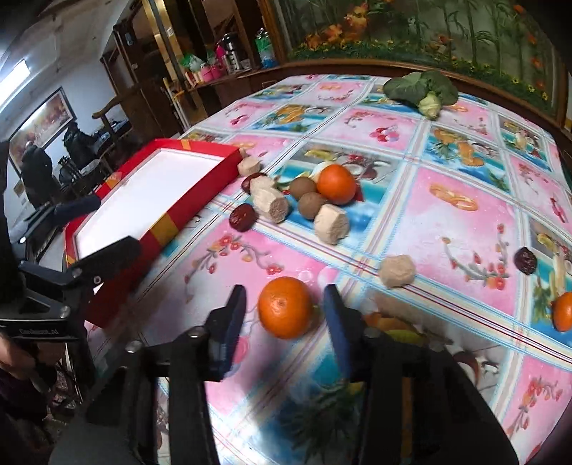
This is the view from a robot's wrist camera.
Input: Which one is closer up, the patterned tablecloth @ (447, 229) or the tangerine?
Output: the tangerine
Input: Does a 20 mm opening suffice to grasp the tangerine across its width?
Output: no
